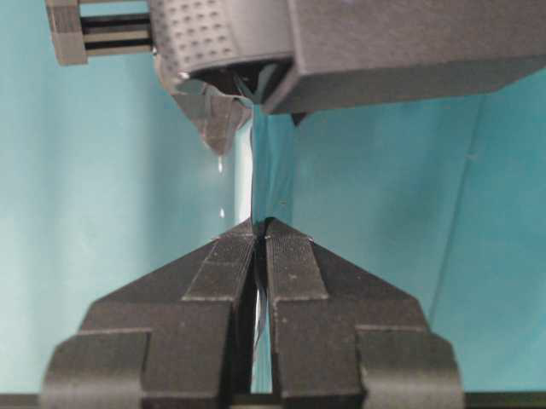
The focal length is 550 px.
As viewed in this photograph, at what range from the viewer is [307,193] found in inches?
12.45

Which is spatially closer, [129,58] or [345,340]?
[345,340]

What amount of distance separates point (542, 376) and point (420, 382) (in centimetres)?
38.8

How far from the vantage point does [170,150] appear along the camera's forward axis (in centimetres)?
29.4

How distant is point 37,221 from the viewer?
11.80 inches

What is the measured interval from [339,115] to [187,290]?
0.719ft

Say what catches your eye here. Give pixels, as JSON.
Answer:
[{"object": "bag", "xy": [271, 170]}]

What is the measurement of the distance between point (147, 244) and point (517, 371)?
0.922 feet

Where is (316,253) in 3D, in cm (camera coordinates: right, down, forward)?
(1.0, 0.9, 11.7)

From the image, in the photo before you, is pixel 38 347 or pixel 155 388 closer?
pixel 155 388

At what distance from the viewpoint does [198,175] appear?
0.30m

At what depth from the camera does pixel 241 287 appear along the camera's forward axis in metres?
0.10

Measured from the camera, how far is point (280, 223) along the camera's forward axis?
0.14 metres

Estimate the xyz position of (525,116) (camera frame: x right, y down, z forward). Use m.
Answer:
(0.146, -0.055, 0.316)

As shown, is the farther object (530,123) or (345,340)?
(530,123)

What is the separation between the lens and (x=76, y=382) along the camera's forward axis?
0.08 m

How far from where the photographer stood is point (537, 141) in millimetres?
324

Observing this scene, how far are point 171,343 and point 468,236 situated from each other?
299mm
